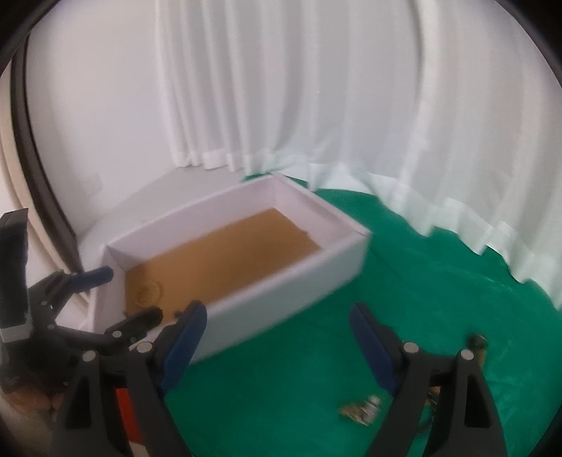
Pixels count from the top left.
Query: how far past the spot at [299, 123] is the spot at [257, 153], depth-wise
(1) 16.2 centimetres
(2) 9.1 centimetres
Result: (1) 16.2 centimetres
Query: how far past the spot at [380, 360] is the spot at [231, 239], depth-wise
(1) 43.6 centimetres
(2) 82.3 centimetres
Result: (1) 43.6 centimetres
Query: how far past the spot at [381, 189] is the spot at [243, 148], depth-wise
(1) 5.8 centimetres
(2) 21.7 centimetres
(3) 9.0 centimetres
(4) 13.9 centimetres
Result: (2) 21.7 centimetres
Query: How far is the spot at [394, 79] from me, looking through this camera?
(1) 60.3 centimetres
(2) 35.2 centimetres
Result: (2) 35.2 centimetres
